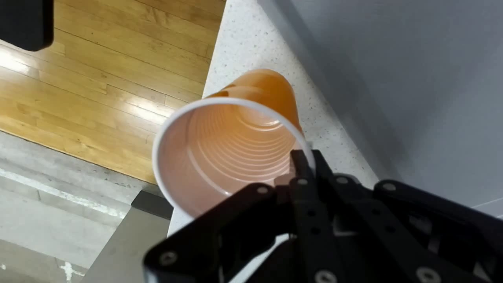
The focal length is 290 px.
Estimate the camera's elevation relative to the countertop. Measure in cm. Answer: The camera is at 27.2cm.
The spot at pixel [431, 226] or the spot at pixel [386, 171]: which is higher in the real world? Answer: The spot at pixel [431, 226] is higher.
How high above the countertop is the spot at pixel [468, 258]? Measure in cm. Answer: It's 20.1cm up.
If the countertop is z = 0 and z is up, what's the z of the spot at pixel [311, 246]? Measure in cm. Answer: It's 21.9cm up.
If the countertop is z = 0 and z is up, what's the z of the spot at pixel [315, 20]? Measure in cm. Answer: Its height is 0.0cm.
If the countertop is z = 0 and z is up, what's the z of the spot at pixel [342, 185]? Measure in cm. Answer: Its height is 17.6cm.
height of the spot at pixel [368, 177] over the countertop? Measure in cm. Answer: Its height is 0.0cm.
